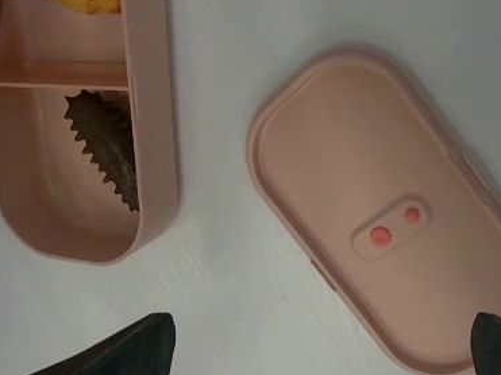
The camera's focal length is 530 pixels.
which way from the gripper is the pink lunch box at pixel (153, 103) in the image, left or right?
[A] left
[B] right
Answer:
A
Choose right or left: where are the gripper jaws relative to the lid at pixel (403, 209) in the photo?
[A] right
[B] left
Answer:
B
Moving forward 0.09 meters, would the gripper's fingertips go farther than the lid at pixel (403, 209)?
[A] Yes
[B] No
Answer:
B
Is the lid at pixel (403, 209) located up or down from the pink lunch box at pixel (153, 103), as seen in the picture?
[A] down
[B] up
Answer:
A
